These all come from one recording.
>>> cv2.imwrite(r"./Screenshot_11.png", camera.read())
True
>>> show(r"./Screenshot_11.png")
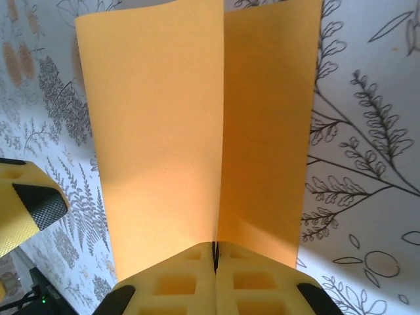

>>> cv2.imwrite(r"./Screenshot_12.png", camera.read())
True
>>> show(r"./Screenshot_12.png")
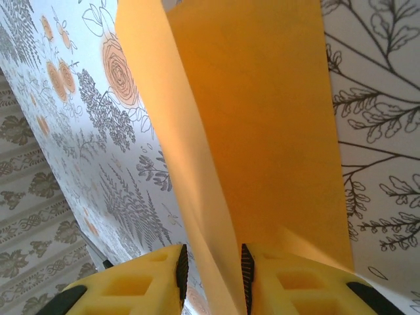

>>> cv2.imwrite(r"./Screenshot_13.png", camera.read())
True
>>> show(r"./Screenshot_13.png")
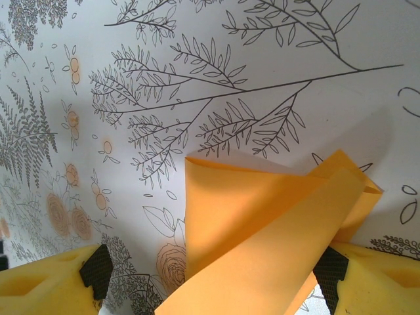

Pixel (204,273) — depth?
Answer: ~9.9 centimetres.
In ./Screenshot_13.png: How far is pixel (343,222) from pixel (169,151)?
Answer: ~8.3 centimetres.
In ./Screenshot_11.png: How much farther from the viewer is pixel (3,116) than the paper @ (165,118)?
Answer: ~20.5 centimetres.
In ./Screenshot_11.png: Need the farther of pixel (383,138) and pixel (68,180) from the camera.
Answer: Pixel (68,180).
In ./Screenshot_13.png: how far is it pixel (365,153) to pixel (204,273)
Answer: ~7.2 centimetres.
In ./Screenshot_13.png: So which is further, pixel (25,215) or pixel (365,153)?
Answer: Pixel (25,215).
